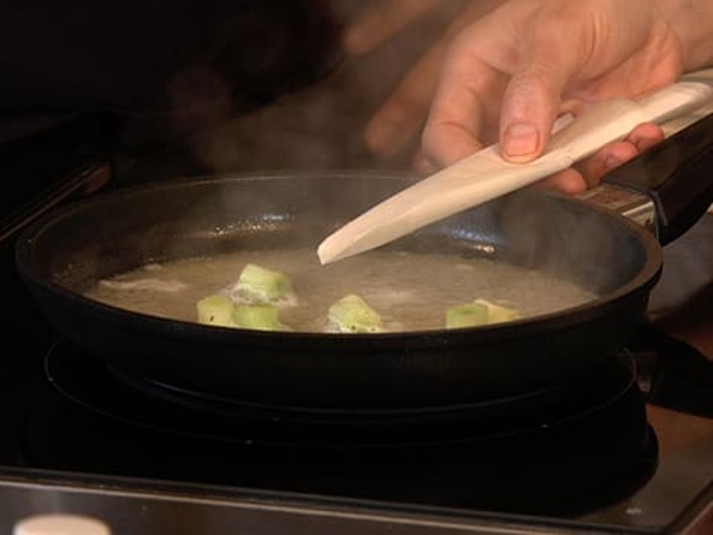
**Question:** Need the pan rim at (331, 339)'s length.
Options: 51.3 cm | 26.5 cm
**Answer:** 26.5 cm

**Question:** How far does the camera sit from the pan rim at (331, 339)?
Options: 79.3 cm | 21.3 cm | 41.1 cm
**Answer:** 79.3 cm

